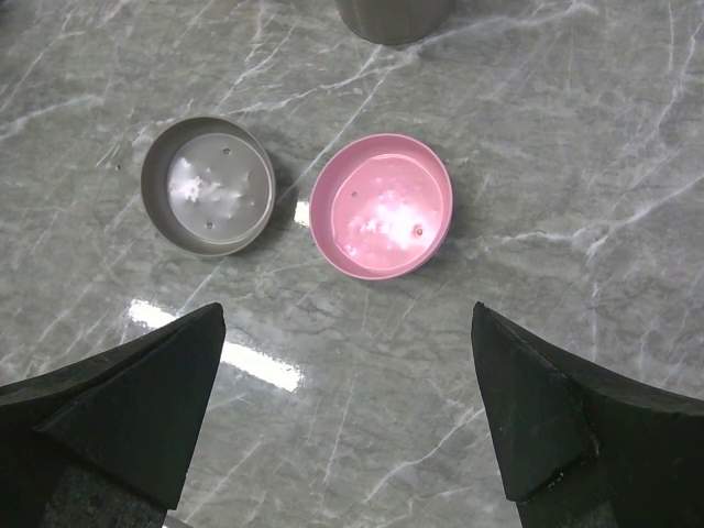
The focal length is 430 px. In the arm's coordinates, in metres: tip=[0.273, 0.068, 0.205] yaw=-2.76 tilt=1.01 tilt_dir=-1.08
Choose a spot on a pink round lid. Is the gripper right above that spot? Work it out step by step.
Pink round lid: pixel (382, 193)
Going straight down, the gripper lands at: (397, 317)
Offset right in the picture ≈ -0.011 m
Offset up in the picture ≈ 0.098 m
Picture right, in the arm's axes = (cos(yaw), sin(yaw)) = (cos(-2.76), sin(-2.76)) = (-0.928, -0.372)
Picture up, in the arm's axes = (-sin(yaw), cos(yaw)) = (0.372, -0.928)
Move = offset right × picture right + offset up × picture up = -0.011 × (-0.928, -0.372) + 0.098 × (0.372, -0.928) = (0.047, -0.087) m
New position = tip + move = (0.273, 0.068) + (0.047, -0.087) = (0.320, -0.019) m
Length of the move = √(0.047² + (-0.087)²) = 0.099 m
Lined up (within 0.02 m)? 0.099 ≥ 0.02, so no
